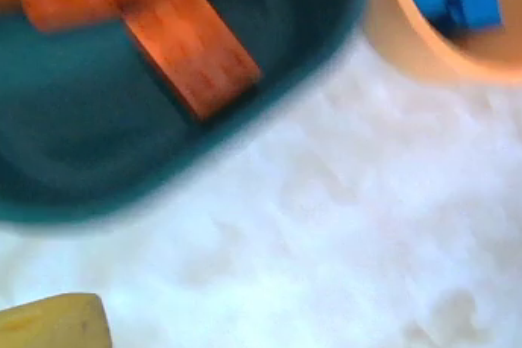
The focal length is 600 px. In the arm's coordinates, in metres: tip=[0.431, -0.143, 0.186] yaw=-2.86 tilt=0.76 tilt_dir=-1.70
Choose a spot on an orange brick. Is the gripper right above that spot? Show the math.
Orange brick: pixel (178, 29)
Where the gripper would land: (212, 278)
Gap right in the image ≈ -0.023 m
Gap up in the image ≈ 0.097 m
Image right, in the arm's axes = (cos(yaw), sin(yaw)) = (cos(-2.86), sin(-2.86)) = (-0.961, -0.278)
Image up, in the arm's axes = (-sin(yaw), cos(yaw)) = (0.278, -0.961)
Move = gap right × image right + gap up × image up = -0.023 × (-0.961, -0.278) + 0.097 × (0.278, -0.961) = (0.049, -0.087) m
Goal = tip + move = (0.431, -0.143) + (0.049, -0.087) = (0.480, -0.230) m
Distance to move = √(0.049² + (-0.087)²) = 0.100 m
Lined up (within 0.02 m)? 0.100 ≥ 0.02, so no
